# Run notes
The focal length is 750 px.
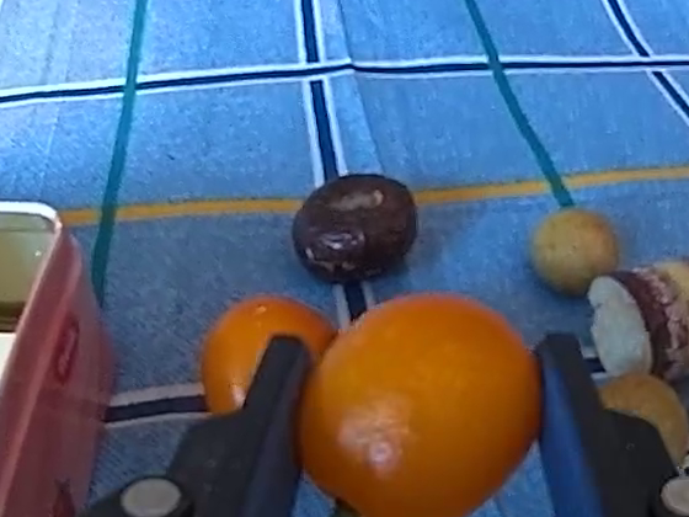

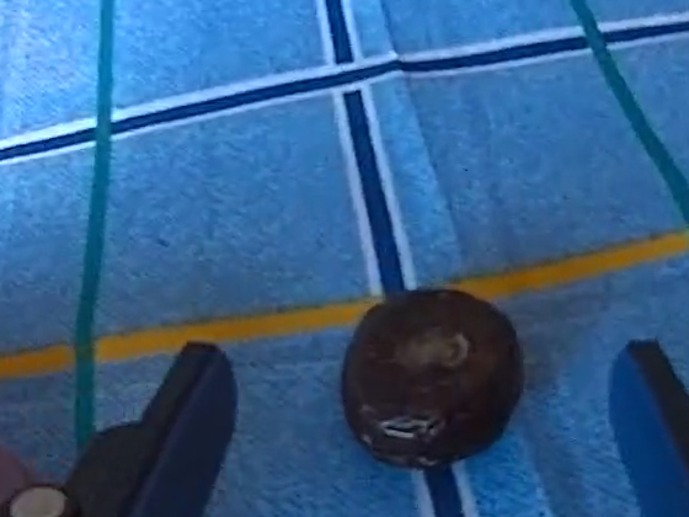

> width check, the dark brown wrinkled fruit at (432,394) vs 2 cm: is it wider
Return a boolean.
true
